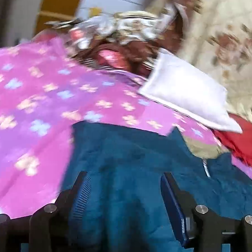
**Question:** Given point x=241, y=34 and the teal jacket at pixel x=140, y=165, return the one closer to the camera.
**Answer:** The teal jacket at pixel x=140, y=165

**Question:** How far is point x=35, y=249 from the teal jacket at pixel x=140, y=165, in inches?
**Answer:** 8.4in

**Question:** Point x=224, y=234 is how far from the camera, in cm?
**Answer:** 5.9cm

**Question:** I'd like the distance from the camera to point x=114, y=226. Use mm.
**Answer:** 159mm

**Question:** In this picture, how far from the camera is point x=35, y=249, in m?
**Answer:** 0.046m

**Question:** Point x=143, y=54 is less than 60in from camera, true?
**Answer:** Yes

